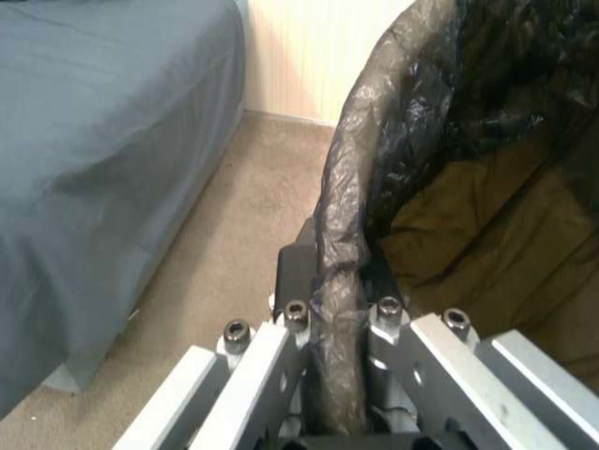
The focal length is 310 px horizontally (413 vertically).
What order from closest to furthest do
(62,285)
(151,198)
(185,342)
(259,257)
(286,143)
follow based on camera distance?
(62,285) < (151,198) < (185,342) < (259,257) < (286,143)

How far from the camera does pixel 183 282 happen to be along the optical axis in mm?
576

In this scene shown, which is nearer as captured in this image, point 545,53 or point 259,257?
point 545,53

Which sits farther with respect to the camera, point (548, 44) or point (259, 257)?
point (259, 257)

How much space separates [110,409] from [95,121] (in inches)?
11.85

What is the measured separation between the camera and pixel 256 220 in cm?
69.3

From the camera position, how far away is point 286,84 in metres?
0.96

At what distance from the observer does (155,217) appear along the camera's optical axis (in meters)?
0.44

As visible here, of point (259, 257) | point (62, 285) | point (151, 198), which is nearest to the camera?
point (62, 285)

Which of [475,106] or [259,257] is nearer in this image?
[475,106]

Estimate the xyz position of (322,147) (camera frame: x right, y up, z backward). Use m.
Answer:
(0.076, 0.182, -0.915)

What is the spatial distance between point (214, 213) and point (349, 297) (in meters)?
0.64

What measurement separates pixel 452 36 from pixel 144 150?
0.39 m

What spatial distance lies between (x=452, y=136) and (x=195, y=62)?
0.48 meters

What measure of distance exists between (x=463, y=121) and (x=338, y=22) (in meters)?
0.76

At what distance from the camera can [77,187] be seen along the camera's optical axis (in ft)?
1.02

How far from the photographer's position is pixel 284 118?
1.00 m

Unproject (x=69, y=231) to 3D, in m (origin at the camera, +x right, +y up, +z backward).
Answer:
(-0.227, -0.002, -0.302)

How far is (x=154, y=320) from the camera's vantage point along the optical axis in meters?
0.53

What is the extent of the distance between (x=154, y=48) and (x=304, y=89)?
21.33 inches

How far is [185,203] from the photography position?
537 mm

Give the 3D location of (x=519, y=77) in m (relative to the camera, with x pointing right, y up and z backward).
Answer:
(0.124, 0.063, -0.167)

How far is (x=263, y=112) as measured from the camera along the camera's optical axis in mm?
1017
